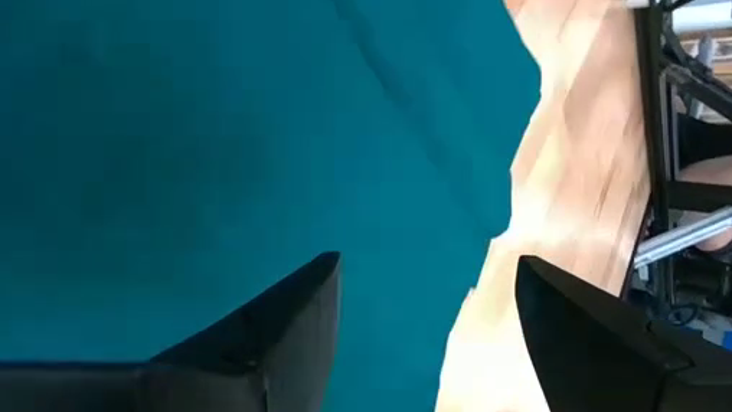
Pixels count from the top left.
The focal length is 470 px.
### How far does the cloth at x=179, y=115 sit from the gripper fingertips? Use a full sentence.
The cloth at x=179, y=115 sits 7.7 centimetres from the gripper's fingertips.

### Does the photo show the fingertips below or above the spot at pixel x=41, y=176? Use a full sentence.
In the photo, the fingertips are below the spot at pixel x=41, y=176.

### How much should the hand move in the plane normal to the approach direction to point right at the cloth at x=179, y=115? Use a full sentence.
The sideways and vertical offset from the gripper's axis to the cloth at x=179, y=115 is 6.5 centimetres left and 3.2 centimetres up.

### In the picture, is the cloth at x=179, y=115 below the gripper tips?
No.

